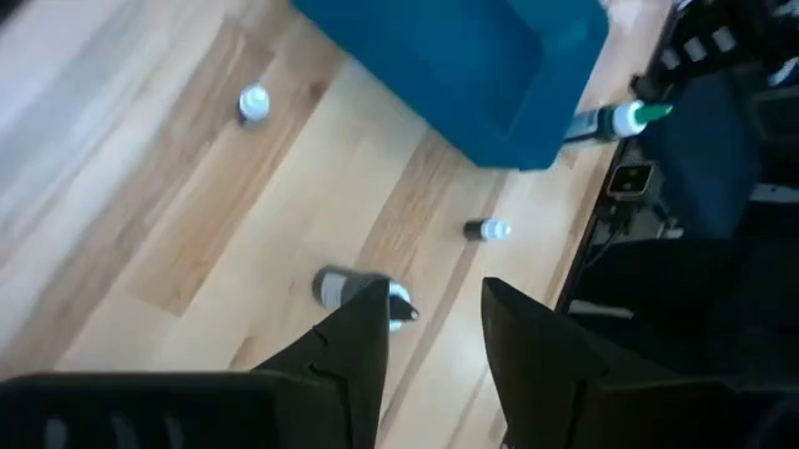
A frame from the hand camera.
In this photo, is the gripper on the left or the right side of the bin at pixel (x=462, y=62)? left
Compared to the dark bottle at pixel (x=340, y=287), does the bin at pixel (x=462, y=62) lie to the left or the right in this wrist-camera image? right
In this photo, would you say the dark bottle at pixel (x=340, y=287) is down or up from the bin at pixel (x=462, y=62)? down
